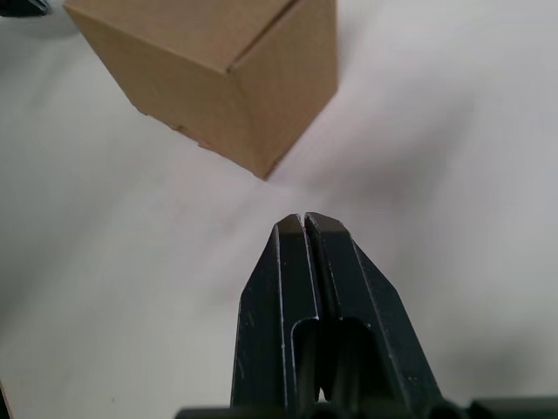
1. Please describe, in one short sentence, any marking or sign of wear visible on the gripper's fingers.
The edges of the dark fingers show lighter, worn lines.
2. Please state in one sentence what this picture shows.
The picture shows a dark two-fingered gripper pointing toward a brown cardboard box on a whitish surface.
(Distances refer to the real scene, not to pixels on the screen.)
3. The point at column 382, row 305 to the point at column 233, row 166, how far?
4.7 in
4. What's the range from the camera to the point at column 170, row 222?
6.2 in
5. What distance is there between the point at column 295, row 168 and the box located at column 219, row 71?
2.5 in
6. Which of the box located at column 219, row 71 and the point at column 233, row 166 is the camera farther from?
the point at column 233, row 166
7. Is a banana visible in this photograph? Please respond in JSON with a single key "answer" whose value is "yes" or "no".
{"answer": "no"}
